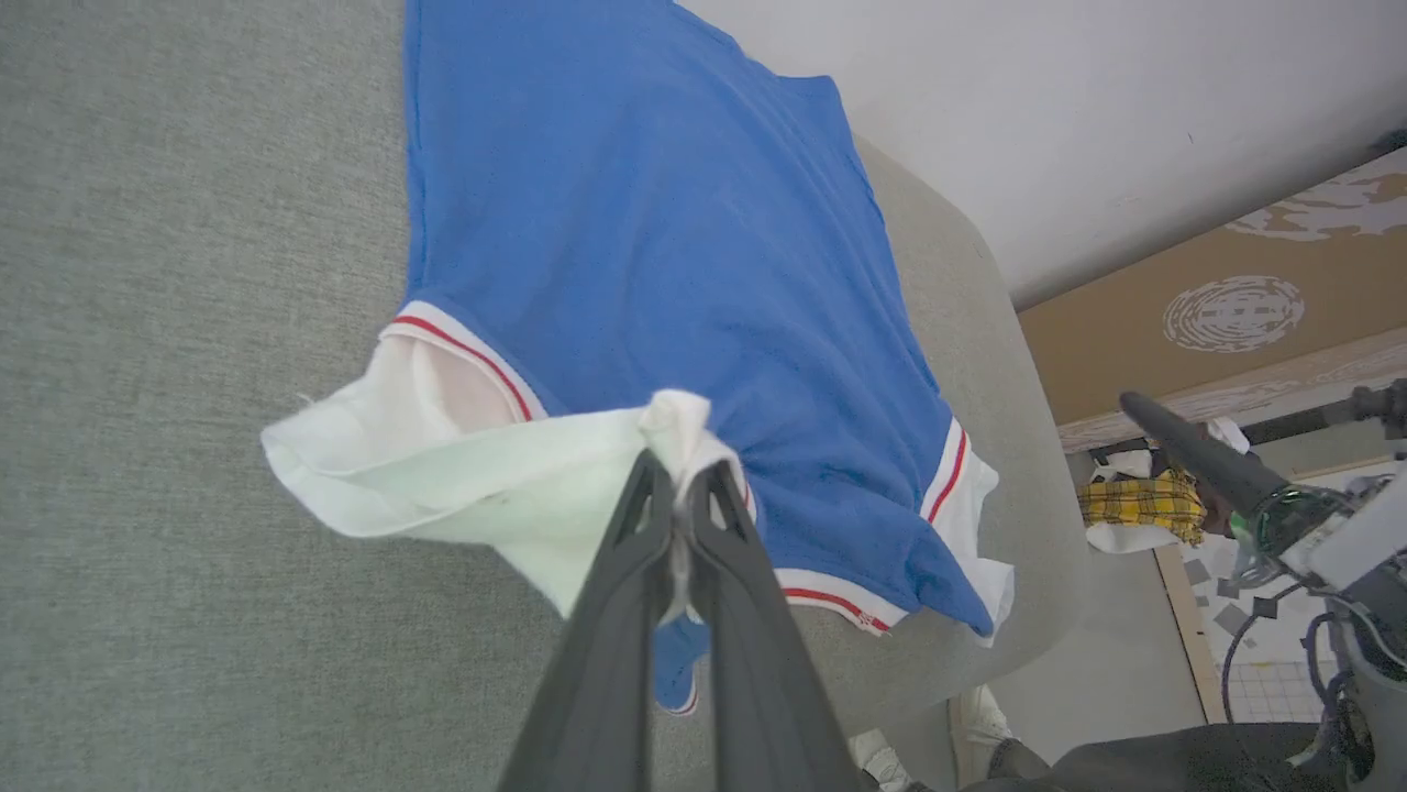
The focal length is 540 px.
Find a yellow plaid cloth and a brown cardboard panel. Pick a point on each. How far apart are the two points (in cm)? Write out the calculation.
Yellow plaid cloth: at (1144, 499), depth ≈ 125.9 cm
Brown cardboard panel: at (1209, 330), depth ≈ 87.2 cm
Offset across the image ≈ 42.3 cm
Depth offset = 125.9 - 87.2 = 38.7 cm
Distance = √(offset across the image² + depth offset²) = √(42.3² + 38.7²) = 57.3 cm
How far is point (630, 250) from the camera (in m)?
0.24
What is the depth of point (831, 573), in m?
0.25
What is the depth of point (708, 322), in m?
0.26
